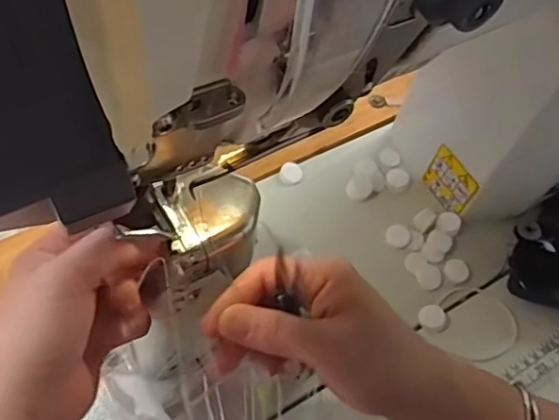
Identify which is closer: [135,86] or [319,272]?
[135,86]

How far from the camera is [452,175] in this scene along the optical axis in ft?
1.686

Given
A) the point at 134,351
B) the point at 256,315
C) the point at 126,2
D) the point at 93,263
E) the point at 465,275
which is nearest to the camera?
the point at 126,2

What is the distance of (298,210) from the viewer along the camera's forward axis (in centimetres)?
53.0

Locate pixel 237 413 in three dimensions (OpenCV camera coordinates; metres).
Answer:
(-0.028, 0.136, 0.415)

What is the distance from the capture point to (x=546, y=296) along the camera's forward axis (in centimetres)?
50.2

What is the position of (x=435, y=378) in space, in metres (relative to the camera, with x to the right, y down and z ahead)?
(0.080, 0.085, 0.311)

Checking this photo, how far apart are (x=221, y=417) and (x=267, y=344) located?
141 millimetres

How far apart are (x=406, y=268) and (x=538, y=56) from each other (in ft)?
0.683

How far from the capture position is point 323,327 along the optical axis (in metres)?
0.299

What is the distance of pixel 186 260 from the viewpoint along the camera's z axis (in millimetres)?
311

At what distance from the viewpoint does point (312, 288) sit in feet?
1.011

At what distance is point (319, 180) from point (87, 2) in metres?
0.425

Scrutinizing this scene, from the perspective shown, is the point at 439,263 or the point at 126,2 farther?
the point at 439,263

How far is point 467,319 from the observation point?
0.492 metres

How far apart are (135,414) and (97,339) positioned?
0.469 feet

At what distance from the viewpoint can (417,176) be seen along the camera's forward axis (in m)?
0.561

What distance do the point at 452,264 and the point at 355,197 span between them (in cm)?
9.9

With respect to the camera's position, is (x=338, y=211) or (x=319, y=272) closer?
(x=319, y=272)

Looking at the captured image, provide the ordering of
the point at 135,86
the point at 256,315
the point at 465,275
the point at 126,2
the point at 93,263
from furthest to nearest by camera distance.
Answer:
1. the point at 465,275
2. the point at 256,315
3. the point at 93,263
4. the point at 135,86
5. the point at 126,2

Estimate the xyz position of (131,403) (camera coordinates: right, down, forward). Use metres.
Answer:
(-0.102, 0.133, 0.427)

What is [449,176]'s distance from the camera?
1.703 ft

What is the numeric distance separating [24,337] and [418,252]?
35.0cm
